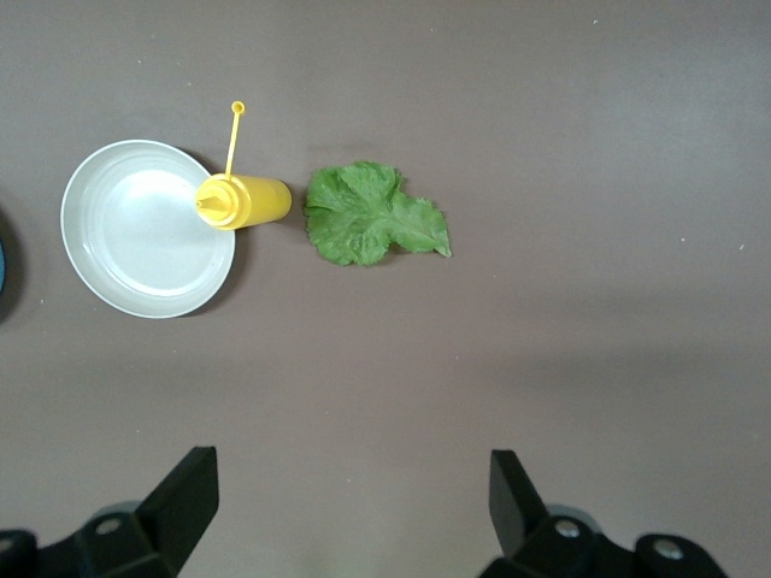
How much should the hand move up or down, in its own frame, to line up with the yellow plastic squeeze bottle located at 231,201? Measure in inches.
It's 4.2in up.

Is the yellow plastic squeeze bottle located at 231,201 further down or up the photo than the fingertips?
In the photo, the yellow plastic squeeze bottle located at 231,201 appears further up.

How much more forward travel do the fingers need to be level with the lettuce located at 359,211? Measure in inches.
Looks like 14.1in.

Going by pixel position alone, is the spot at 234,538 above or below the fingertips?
In the frame, the spot at 234,538 is below the fingertips.

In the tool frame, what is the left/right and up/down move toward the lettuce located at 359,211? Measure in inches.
Shift 0.7in left and 4.2in up.

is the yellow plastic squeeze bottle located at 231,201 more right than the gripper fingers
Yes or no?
No.

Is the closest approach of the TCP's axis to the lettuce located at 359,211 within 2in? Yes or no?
No.

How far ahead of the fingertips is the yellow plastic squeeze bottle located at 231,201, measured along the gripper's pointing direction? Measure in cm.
22.5cm ahead.

